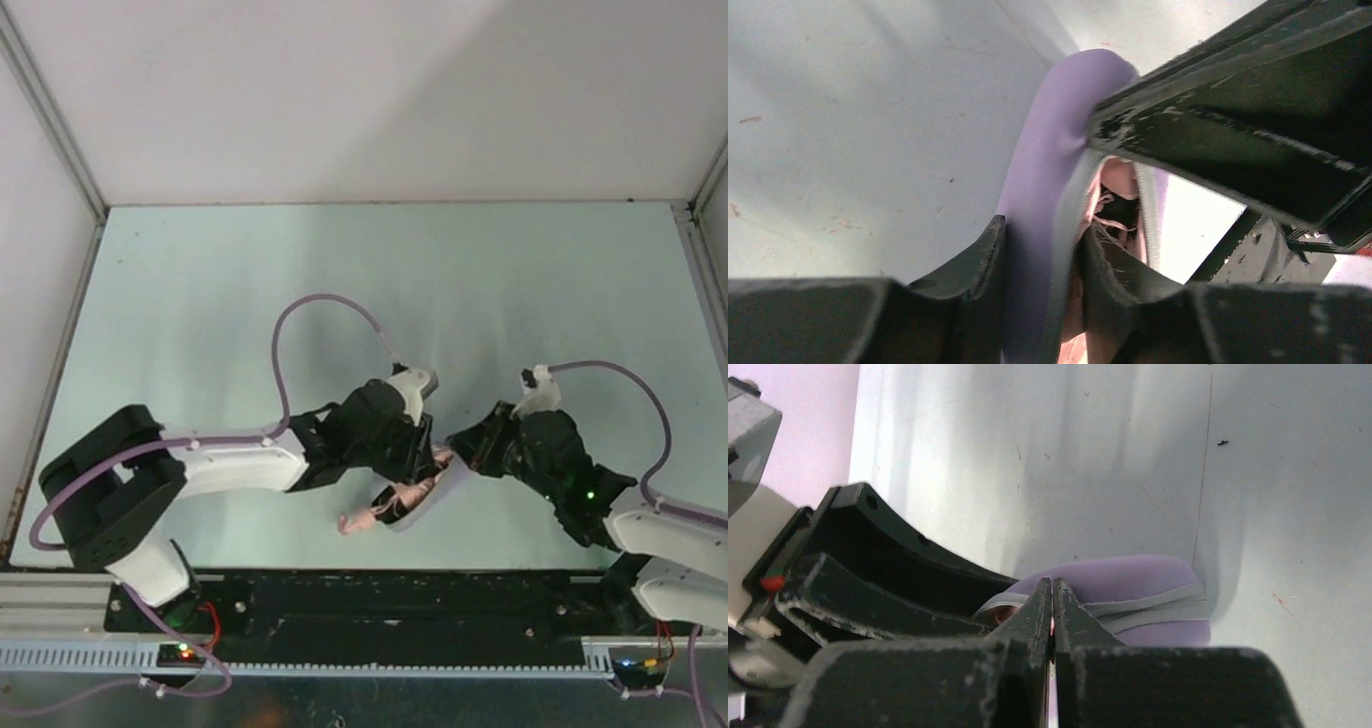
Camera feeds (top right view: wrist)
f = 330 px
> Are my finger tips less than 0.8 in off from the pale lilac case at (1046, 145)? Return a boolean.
False
